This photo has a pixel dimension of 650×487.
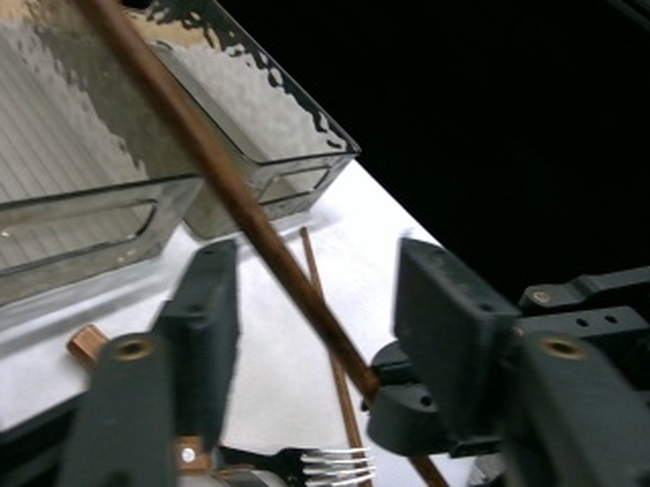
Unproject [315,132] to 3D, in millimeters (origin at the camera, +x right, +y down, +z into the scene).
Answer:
(-9, -102, 407)

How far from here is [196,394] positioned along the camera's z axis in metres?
0.075

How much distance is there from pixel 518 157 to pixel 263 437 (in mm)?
1013

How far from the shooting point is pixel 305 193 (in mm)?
376

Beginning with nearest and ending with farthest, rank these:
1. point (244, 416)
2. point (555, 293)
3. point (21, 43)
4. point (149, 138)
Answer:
1. point (555, 293)
2. point (244, 416)
3. point (149, 138)
4. point (21, 43)

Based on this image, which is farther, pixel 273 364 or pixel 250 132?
pixel 250 132

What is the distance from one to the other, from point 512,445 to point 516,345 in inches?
0.61

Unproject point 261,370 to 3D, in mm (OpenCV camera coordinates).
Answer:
(-40, 78, 267)

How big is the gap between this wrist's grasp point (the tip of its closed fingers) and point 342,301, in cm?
25.0

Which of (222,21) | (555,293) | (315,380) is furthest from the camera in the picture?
(222,21)

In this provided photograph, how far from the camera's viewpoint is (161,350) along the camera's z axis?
66mm

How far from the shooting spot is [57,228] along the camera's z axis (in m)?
0.242

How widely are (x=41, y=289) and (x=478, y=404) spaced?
0.212 metres

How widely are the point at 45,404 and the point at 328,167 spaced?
0.838 ft

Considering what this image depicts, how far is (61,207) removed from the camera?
0.169 m

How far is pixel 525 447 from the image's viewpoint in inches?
2.70

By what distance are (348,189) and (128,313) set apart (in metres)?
0.316

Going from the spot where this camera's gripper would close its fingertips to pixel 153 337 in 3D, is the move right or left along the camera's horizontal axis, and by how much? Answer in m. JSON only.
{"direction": "left", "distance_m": 0.026}

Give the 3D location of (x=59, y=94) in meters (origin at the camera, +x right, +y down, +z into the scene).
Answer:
(-0.198, -0.112, 0.310)

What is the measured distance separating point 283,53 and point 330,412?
116.6 centimetres

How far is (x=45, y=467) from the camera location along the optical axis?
58 millimetres

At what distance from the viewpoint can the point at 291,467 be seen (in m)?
0.233

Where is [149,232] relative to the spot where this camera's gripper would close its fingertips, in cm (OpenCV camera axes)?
(-9.7, -1.4, 12.6)

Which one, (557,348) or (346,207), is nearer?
(557,348)

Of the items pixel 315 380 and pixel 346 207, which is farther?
pixel 346 207

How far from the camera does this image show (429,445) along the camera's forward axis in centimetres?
12.2

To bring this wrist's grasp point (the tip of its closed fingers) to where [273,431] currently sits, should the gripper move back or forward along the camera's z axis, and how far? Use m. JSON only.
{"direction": "forward", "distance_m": 0.131}
